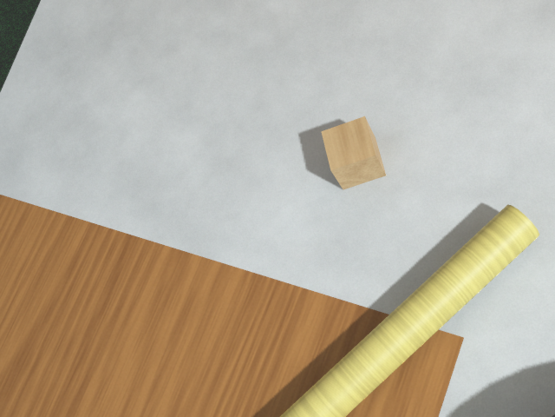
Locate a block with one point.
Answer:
(353,153)

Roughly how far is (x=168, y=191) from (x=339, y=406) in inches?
8.19

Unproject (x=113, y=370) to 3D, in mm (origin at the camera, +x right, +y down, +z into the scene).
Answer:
(-109, 107, 512)

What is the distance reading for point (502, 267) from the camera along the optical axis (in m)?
0.435

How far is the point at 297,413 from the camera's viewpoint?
0.432m

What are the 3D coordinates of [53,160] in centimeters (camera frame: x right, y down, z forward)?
(-17.5, -3.8, 60.5)

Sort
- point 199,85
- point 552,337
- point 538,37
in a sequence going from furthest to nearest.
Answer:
point 199,85
point 538,37
point 552,337

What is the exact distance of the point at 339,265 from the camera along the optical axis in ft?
1.597

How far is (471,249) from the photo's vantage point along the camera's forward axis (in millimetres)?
435

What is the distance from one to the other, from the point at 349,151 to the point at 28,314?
0.850 ft

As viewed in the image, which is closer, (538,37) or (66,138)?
(538,37)

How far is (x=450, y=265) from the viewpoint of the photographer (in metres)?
0.436

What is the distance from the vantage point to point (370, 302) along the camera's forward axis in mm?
470

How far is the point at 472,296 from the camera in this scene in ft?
1.428

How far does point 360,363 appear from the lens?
0.430m

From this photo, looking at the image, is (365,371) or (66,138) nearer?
(365,371)

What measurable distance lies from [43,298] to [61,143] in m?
0.127

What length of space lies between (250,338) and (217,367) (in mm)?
28
